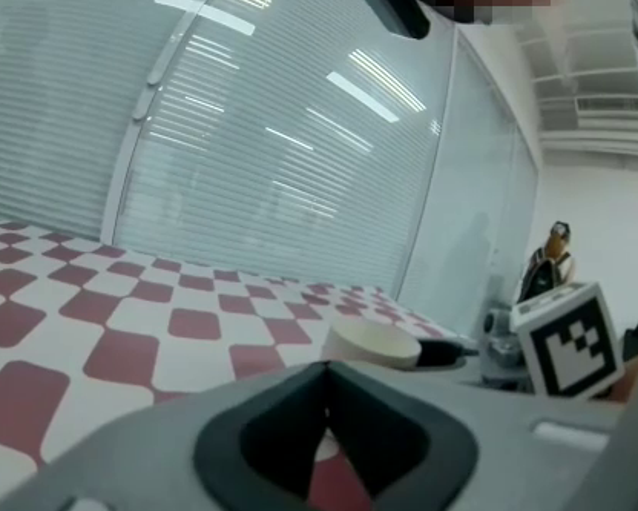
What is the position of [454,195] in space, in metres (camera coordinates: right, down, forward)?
(0.719, -0.314, 1.098)

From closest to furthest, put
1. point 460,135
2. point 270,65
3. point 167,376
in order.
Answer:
point 167,376, point 270,65, point 460,135

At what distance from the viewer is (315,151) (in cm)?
68.5

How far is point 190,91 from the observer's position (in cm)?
47.0

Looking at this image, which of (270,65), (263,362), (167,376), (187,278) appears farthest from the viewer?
(270,65)

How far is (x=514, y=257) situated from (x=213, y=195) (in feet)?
8.302

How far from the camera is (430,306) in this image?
3.876 feet

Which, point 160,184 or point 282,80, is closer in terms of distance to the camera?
point 160,184

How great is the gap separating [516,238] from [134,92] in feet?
8.858

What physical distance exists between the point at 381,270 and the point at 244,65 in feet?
2.831

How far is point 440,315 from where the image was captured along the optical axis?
127.0 centimetres

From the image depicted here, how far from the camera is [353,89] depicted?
69.8 centimetres

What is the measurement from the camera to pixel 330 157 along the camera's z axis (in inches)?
28.15

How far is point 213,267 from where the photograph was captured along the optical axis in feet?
1.873

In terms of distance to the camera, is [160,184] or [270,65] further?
[270,65]

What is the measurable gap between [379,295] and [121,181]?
0.868 m

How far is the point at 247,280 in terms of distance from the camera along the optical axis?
56.0 cm

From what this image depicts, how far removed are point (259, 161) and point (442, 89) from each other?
100.2cm

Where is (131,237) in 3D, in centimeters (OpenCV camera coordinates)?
(-46.7, -4.3, 47.9)

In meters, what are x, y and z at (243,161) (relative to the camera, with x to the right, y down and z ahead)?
(-0.208, -0.257, 0.587)

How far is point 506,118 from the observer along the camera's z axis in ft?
4.419

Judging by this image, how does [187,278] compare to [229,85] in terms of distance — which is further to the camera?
[229,85]

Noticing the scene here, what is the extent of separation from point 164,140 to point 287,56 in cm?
44.3
